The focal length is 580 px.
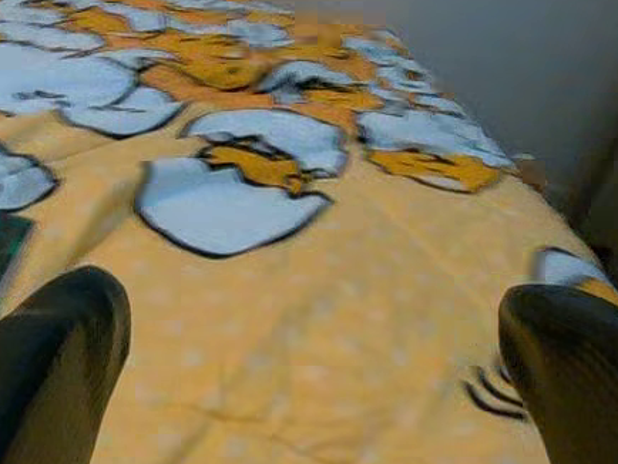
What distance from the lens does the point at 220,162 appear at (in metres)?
0.426

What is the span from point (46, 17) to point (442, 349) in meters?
0.658

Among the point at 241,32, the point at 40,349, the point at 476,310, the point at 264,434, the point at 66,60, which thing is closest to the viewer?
the point at 40,349

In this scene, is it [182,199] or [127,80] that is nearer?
[182,199]

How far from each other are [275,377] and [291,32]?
778mm

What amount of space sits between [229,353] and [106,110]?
0.922 feet

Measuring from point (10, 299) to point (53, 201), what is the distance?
9.3 centimetres

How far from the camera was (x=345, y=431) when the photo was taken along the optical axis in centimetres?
24.5

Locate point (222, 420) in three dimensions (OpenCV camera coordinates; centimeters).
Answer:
(-3.6, 7.8, 23.5)

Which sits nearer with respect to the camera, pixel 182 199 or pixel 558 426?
pixel 558 426

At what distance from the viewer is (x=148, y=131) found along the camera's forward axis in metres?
0.447

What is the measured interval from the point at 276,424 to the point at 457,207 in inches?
10.84

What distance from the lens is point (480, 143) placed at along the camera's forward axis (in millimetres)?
656

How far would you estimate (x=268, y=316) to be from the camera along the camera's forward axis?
0.957 ft

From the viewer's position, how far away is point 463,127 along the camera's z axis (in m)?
0.682

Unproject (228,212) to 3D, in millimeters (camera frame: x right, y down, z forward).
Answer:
(-52, -12, 370)

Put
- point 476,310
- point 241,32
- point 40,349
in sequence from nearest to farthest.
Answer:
1. point 40,349
2. point 476,310
3. point 241,32

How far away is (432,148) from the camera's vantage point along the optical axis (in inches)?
22.53

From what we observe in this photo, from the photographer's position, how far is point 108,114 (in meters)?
0.452

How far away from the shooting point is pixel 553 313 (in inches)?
3.51

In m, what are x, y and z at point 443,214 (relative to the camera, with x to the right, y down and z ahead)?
(0.101, -0.013, 0.445)

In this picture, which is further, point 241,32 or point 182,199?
point 241,32

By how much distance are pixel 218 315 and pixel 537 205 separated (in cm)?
34.4
